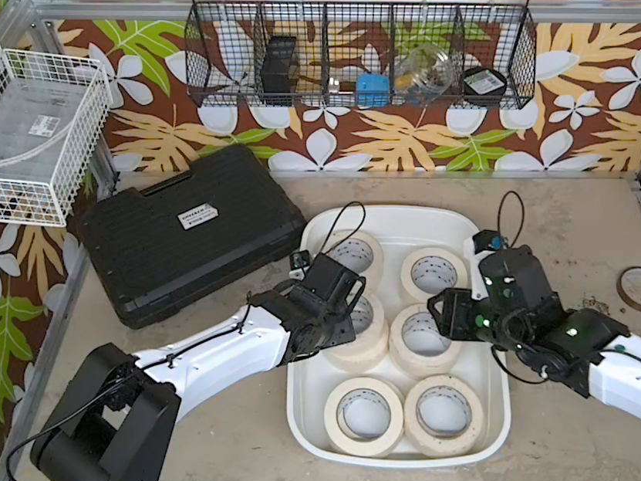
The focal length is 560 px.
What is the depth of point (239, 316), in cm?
61.3
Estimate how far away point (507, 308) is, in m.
0.639
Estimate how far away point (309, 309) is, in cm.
70.7
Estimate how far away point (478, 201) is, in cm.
120.1
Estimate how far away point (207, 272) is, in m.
0.994
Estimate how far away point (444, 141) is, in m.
1.206
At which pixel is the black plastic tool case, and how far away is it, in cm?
(169, 242), 104.1 cm
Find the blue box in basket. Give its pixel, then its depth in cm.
(373, 89), 96.9 cm
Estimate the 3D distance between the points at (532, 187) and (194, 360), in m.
0.910
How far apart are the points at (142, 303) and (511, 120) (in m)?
0.801
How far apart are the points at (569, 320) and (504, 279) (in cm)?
8.7
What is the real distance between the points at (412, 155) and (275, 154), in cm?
30.1
